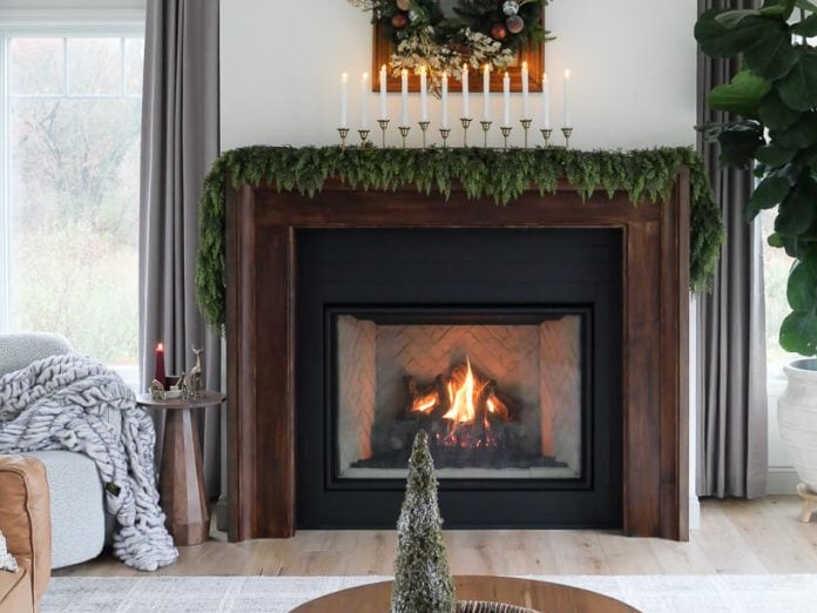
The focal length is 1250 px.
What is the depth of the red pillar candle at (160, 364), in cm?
470.7
